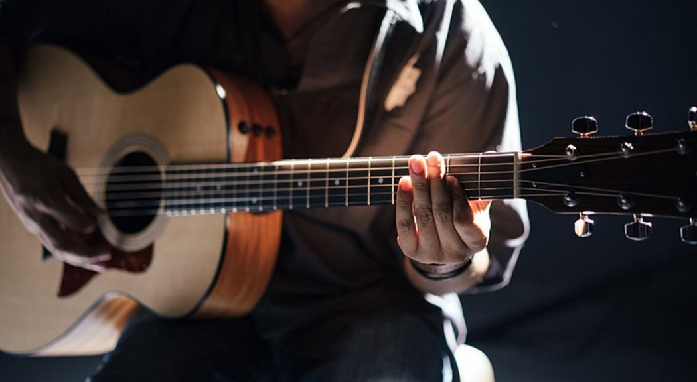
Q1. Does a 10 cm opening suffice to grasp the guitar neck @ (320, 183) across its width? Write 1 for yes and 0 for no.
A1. 1

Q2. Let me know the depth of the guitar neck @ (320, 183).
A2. Depth: 118.3 cm.

